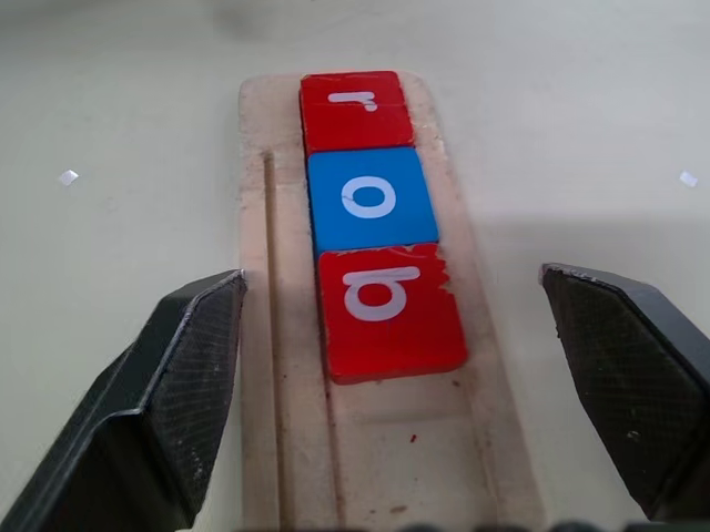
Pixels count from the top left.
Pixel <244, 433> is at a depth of 9.3cm.
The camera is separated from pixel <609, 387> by 7.6cm.
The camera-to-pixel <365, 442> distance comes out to 9.5cm.
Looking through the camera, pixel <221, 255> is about 11.7cm away.
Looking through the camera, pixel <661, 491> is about 6.5cm away.
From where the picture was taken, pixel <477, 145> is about 14.0cm away.
